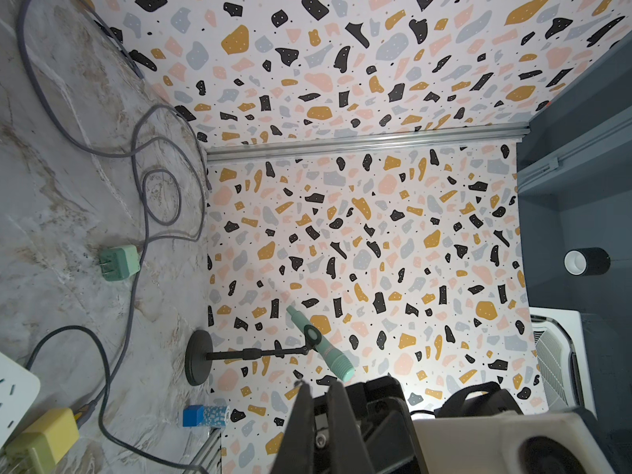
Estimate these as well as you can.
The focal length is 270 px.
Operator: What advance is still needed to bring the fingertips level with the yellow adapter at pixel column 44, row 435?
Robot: about 9.1 centimeters
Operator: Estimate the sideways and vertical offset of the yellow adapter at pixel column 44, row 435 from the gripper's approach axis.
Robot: left 26.8 centimeters, then down 18.2 centimeters
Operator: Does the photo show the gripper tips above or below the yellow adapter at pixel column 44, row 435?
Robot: above
